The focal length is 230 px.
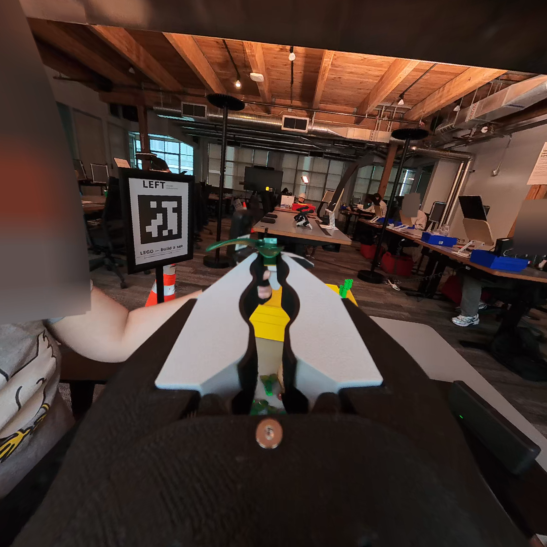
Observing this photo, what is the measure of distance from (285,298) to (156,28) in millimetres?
3477

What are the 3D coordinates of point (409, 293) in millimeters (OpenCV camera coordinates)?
(1772, 262, 2996)

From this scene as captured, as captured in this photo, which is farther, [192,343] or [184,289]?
[184,289]

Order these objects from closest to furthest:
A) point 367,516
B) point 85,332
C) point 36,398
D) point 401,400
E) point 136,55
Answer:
point 367,516
point 401,400
point 36,398
point 85,332
point 136,55

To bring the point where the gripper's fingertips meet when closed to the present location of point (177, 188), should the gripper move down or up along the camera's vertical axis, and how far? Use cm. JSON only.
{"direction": "up", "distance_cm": 26.9}

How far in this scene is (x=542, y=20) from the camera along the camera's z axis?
1.98 metres

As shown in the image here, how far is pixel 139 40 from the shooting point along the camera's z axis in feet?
13.92

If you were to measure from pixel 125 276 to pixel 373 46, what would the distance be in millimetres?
3305

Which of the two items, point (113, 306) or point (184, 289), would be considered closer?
point (113, 306)

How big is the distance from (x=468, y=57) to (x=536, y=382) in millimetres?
2805

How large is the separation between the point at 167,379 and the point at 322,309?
0.06m

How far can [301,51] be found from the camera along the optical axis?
4.05 metres

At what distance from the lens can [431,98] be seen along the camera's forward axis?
4905 millimetres

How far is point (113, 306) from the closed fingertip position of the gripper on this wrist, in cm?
43.2

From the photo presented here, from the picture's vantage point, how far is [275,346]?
0.57m

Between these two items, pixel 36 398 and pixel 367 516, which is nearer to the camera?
pixel 367 516

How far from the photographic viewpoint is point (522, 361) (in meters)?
1.70

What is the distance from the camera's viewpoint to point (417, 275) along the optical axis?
12.947ft

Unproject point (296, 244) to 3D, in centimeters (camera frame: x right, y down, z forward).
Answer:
(17.8, -22.4, 179.9)

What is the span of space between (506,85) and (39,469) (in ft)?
22.74

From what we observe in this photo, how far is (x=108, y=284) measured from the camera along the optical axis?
221.8 centimetres

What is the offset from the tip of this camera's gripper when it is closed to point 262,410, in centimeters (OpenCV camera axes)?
(-1.8, 24.6, 23.7)

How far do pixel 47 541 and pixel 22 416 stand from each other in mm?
416

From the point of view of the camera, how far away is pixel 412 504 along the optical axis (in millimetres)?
41

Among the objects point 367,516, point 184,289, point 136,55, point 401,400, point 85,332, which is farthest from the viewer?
point 136,55

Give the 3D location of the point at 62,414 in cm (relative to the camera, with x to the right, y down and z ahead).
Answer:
(-34.4, 23.0, 37.4)

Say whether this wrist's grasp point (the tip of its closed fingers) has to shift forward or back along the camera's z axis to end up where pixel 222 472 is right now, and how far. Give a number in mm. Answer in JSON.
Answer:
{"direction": "back", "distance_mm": 109}
